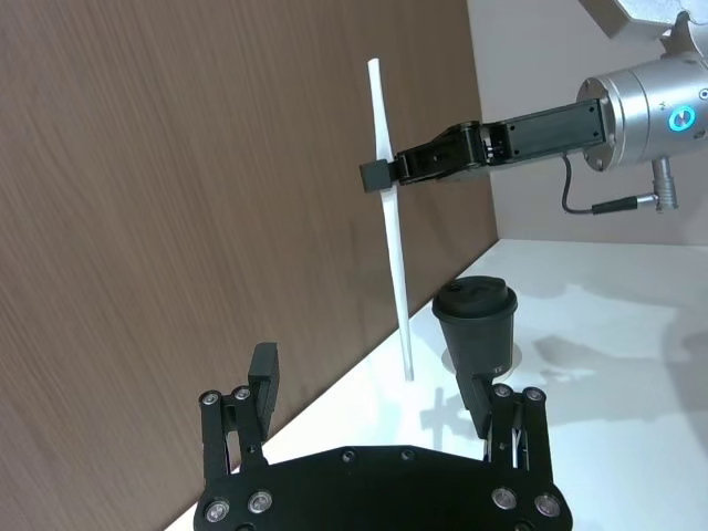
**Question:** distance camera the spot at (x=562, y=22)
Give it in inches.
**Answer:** 26

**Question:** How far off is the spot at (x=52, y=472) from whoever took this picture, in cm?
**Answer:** 34

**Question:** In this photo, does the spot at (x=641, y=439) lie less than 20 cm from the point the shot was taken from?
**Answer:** no

